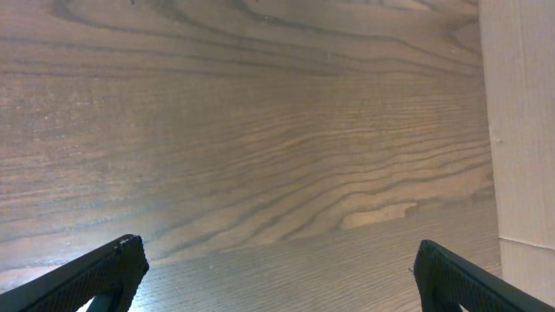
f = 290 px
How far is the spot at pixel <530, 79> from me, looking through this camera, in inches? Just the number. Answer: 15.3
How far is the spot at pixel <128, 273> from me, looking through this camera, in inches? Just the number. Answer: 3.5
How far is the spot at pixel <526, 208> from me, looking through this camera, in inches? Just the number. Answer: 16.1
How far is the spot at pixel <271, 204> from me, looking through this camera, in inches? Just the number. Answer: 12.9
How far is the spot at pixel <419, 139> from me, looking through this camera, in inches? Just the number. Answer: 15.7
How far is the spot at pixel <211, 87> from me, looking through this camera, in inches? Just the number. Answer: 12.2
